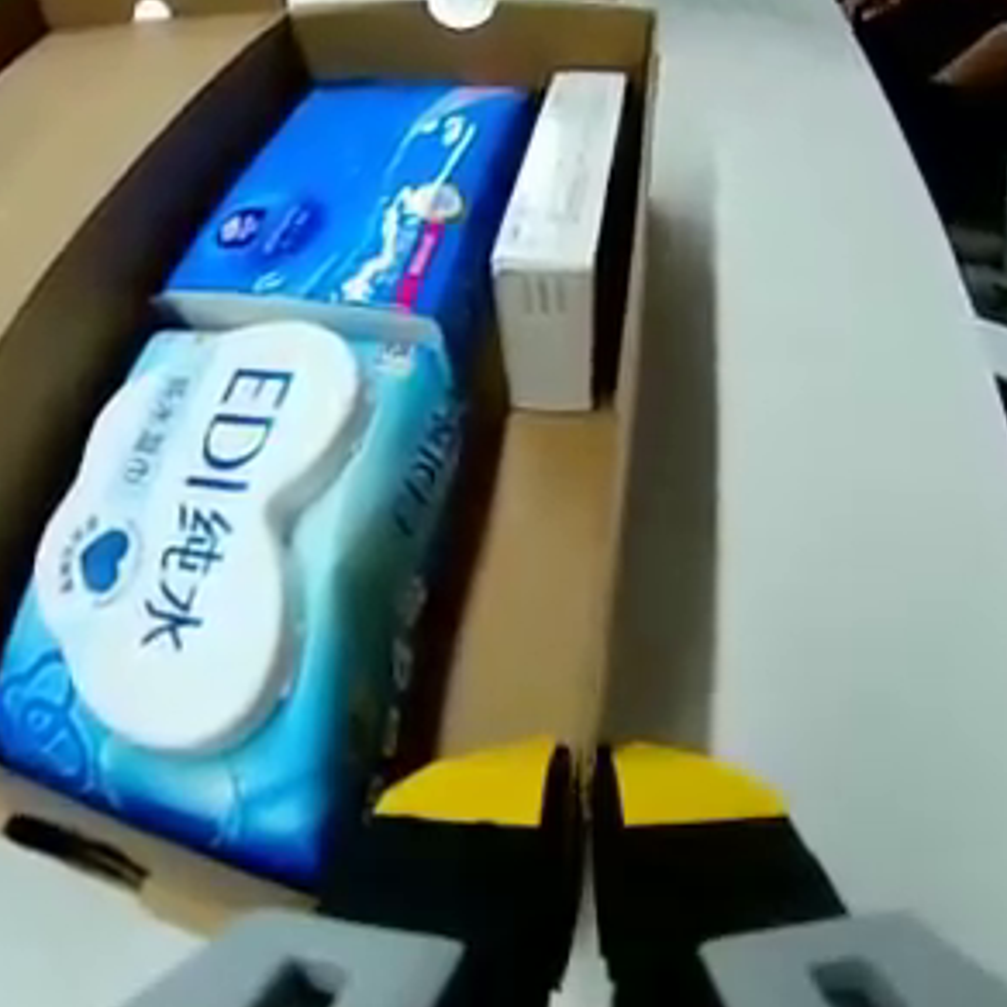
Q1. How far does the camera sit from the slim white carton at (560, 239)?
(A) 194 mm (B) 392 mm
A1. (A)

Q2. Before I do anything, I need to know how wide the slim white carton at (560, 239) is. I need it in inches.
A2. 1.0 in

